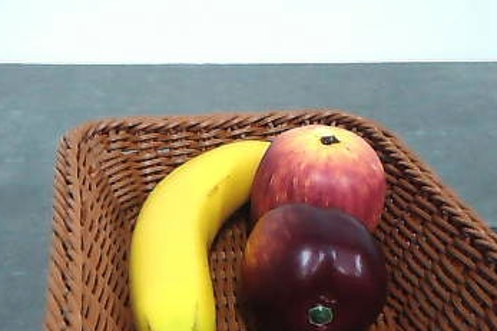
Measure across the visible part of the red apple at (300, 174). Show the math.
Physical size ≈ 6.4 cm
Edges: (256, 172), (384, 179)
Size in pixels = sqrt((384 - 256)^2 + (179 - 172)^2) = 128 px
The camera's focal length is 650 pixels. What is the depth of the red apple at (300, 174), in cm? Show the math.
Distance = focal length * physical size / size in pixels = 650 * 6.4 / 128 = 32.5 cm
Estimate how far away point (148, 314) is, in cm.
26.3
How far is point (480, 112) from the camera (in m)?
0.596
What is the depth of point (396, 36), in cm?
72.1
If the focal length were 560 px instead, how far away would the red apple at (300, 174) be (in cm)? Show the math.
Distance = focal length * physical size / size in pixels = 560 * 6.4 / 128 = 28.0 cm
